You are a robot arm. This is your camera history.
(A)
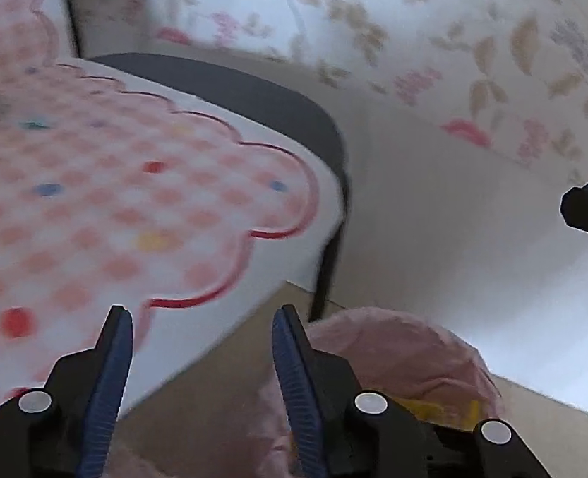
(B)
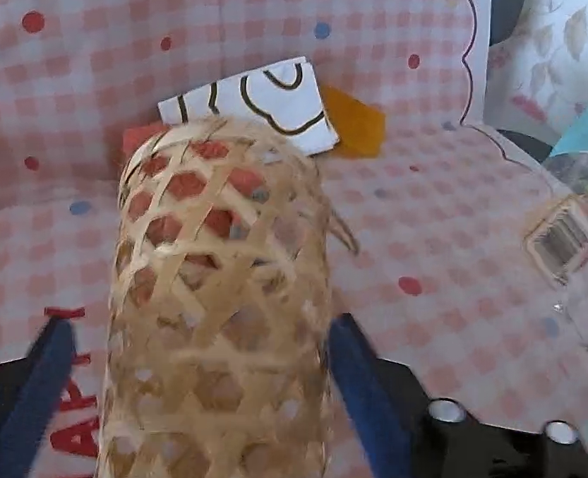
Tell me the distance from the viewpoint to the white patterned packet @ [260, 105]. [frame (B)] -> About 31.4 centimetres.
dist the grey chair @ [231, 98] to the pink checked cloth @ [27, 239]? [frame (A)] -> About 23.4 centimetres.
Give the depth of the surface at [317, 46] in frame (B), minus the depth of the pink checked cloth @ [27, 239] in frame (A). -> 13.3 centimetres.
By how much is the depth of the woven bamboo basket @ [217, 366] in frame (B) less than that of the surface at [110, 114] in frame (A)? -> 23.1 centimetres.
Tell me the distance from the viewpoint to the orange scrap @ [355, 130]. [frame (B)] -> About 36.8 centimetres.
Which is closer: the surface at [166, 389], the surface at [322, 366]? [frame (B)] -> The surface at [166, 389].
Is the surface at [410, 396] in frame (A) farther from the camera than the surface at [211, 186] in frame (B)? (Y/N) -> Y.
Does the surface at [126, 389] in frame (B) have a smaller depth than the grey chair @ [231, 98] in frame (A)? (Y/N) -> Y.
